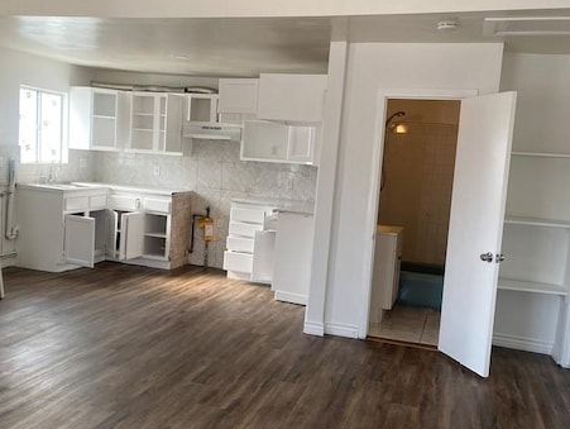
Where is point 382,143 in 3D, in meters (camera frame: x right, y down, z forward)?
(0.75, -0.55, 4.74)

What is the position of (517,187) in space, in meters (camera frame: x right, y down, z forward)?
(1.82, -0.21, 4.85)

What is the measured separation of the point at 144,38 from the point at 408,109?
12.6 feet

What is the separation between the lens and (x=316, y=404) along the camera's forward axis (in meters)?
3.45

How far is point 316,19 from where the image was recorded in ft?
12.9

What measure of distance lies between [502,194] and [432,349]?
1.39 metres

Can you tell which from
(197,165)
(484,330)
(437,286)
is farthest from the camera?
(197,165)

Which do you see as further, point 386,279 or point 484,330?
point 386,279

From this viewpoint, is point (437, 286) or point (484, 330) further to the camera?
point (437, 286)

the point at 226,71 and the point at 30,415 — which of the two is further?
the point at 226,71

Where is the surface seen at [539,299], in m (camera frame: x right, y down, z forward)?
(2.00, 0.67, 4.85)

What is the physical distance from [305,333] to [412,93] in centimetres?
205

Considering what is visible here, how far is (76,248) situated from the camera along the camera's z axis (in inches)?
253

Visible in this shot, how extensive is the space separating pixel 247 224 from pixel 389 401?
3380 mm

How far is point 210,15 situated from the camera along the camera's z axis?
401 centimetres

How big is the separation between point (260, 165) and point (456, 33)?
3.49 m

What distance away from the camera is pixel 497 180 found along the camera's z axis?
4.09 meters

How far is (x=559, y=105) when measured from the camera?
4759 mm

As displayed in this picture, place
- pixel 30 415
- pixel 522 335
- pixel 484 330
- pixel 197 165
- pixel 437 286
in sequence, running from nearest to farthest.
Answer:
pixel 30 415 < pixel 484 330 < pixel 522 335 < pixel 437 286 < pixel 197 165

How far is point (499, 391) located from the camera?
3.93 meters

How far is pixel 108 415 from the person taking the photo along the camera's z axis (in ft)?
9.97

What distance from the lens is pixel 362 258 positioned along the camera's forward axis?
15.7 feet

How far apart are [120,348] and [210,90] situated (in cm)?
402
